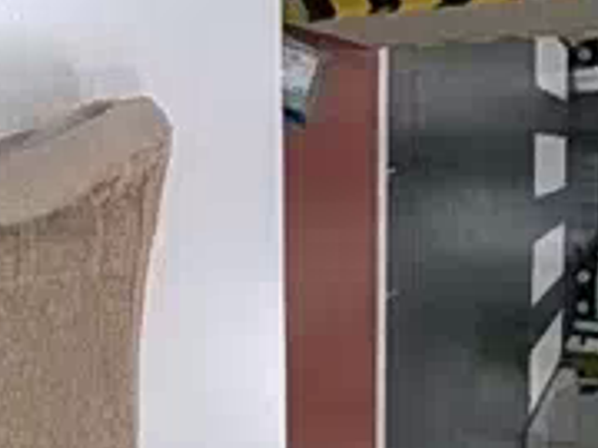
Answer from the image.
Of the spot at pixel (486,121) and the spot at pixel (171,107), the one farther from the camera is the spot at pixel (486,121).
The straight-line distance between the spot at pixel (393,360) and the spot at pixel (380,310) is 0.3 m.
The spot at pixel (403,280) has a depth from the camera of 3.4 m.
